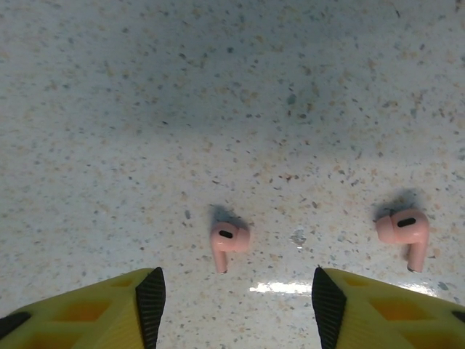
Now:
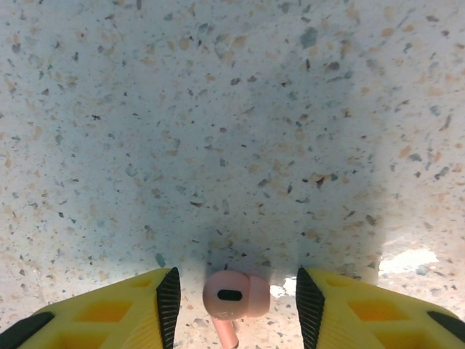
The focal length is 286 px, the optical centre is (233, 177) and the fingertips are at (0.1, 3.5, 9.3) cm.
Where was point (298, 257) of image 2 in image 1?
[271, 222]
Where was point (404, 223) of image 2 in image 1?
[332, 209]
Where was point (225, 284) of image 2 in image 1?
[224, 228]
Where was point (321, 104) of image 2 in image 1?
[293, 135]
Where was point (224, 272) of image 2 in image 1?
[226, 223]
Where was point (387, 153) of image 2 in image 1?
[327, 167]
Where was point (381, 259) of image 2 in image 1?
[318, 230]
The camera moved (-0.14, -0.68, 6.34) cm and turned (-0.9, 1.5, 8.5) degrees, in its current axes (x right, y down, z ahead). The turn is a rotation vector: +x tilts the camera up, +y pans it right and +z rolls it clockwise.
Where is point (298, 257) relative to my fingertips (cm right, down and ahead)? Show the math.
Match in image 1: (271, 222)
Lens distortion: small
With the camera's turn undone = (271, 222) rotated by (0.9, -1.5, -8.5) degrees = (269, 212)
Shift in y = 212 - 257 = -45 px
Pixels from centre = 212 - 177 = 35 px
Depth = (focal length * move down - pixels from centre * move ahead) / shift = (286 * (-0.68) - 35 * 6.34) / (-45) = (-194.48 - 221.9) / (-45) = -416.38 / (-45) = 9.3 cm
Right of the camera = (x - centre x) * depth / focal length = (298 - 233) * 9.3 / 286 = 2.1 cm
Down from the camera = (y - centre y) * depth / focal length = (257 - 177) * 9.3 / 286 = 2.6 cm
From the fingertips = (right, down, depth) - fingertips = (2.1, 2.6, 9.3) - (0.1, 3.5, 9.3) = (2.0, -0.9, 0.0) cm
Is that point where the fingertips would close? yes
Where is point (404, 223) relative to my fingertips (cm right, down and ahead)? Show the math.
Match in image 1: (332, 209)
Lens distortion: small
With the camera's turn undone = (332, 209) rotated by (0.9, -1.5, -8.5) degrees = (327, 190)
Shift in x = 327 - 404 = -77 px
Pixels from centre = 327 - 233 = 94 px
Depth = (focal length * move right - pixels from centre * move ahead) / shift = (286 * (-0.14) - 94 * 6.34) / (-77) = (-40.04 - 595.96) / (-77) = -636 / (-77) = 8.3 cm
Right of the camera = (x - centre x) * depth / focal length = (404 - 233) * 8.3 / 286 = 5.0 cm
Down from the camera = (y - centre y) * depth / focal length = (223 - 177) * 8.3 / 286 = 1.3 cm
From the fingertips = (right, down, depth) - fingertips = (5.0, 1.3, 8.3) - (0.1, 3.5, 9.3) = (4.9, -2.2, -1.0) cm
Is that point where the fingertips would close? no
